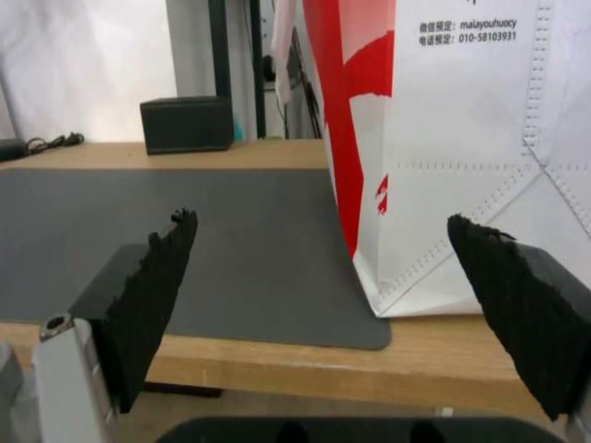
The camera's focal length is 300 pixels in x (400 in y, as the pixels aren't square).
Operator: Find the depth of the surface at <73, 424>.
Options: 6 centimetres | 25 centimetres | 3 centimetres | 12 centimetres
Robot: 6 centimetres
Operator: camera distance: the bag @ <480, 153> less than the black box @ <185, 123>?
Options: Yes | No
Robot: Yes
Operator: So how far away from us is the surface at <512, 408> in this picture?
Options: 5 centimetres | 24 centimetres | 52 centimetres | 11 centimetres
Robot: 24 centimetres
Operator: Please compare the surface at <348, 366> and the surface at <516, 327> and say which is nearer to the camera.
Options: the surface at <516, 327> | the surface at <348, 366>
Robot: the surface at <516, 327>
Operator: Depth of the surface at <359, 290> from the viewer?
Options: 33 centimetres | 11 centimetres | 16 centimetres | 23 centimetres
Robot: 33 centimetres
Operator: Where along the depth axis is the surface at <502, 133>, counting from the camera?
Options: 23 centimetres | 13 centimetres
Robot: 23 centimetres
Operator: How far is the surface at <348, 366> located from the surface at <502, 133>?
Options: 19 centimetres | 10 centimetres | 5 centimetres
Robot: 19 centimetres
